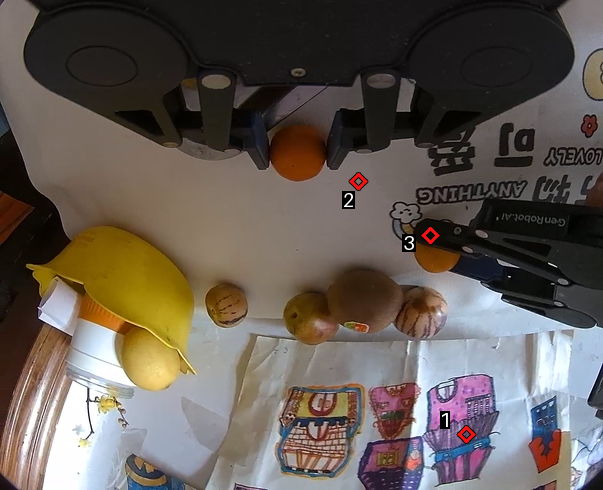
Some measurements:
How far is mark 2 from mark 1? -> About 25.2cm
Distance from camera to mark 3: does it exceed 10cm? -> Yes
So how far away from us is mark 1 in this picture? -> About 17.5cm
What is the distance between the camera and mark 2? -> About 18.5cm
